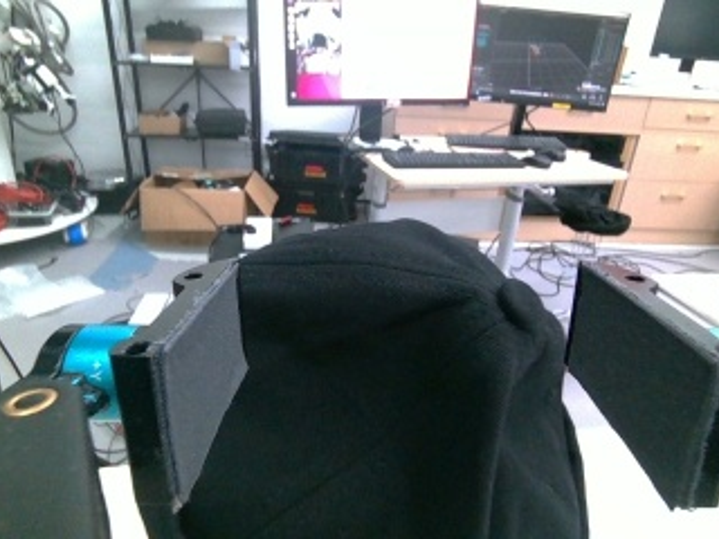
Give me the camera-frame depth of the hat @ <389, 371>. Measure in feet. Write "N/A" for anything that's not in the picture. around 0.4 ft
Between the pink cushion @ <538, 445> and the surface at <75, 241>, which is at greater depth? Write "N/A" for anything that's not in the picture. N/A
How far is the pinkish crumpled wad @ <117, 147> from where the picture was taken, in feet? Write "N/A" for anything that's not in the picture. N/A
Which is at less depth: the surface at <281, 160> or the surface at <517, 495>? the surface at <517, 495>
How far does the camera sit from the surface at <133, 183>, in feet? around 9.1 ft
